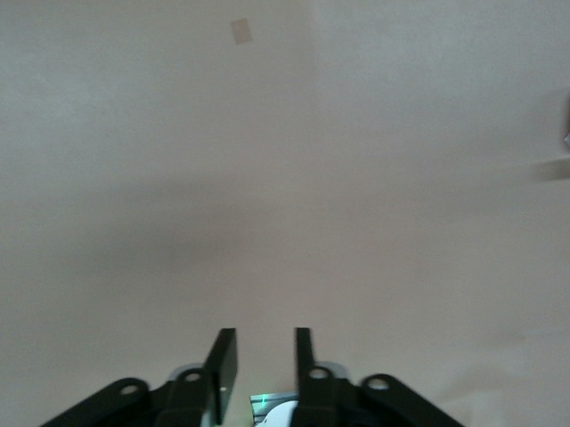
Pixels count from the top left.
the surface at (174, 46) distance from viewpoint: 48 cm
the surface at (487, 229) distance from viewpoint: 57 cm
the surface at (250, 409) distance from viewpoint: 68 cm
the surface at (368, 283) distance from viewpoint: 60 cm
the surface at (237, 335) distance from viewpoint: 63 cm
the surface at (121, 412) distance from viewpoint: 10 cm
